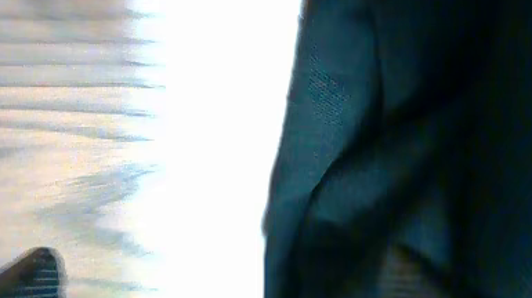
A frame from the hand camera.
Prompt: to reach the black garment at <466, 151> the gripper should move how much each direction in its frame
[A] left 0.067 metres, up 0.011 metres and forward 0.029 metres
[B] right 0.067 metres, up 0.011 metres and forward 0.029 metres
Response: B

